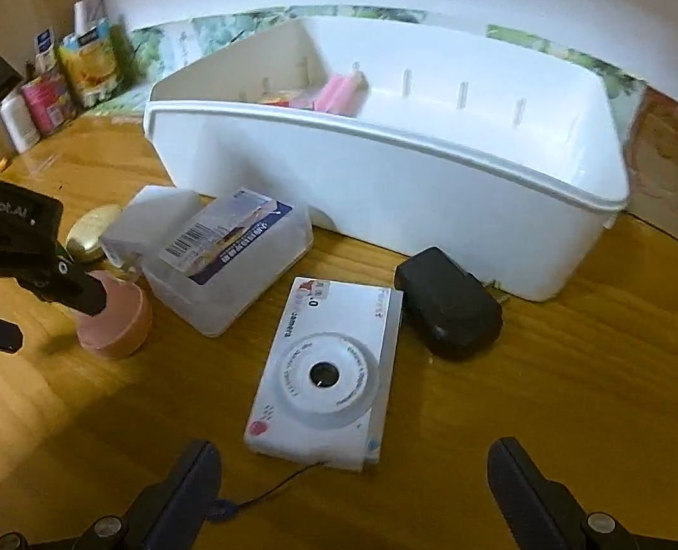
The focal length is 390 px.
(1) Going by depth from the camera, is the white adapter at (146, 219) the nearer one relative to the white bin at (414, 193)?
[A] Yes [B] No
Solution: B
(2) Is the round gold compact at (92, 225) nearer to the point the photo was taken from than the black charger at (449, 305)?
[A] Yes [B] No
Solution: B
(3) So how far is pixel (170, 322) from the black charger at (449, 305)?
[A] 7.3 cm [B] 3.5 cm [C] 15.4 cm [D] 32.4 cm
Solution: C
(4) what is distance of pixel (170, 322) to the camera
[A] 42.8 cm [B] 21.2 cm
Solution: B
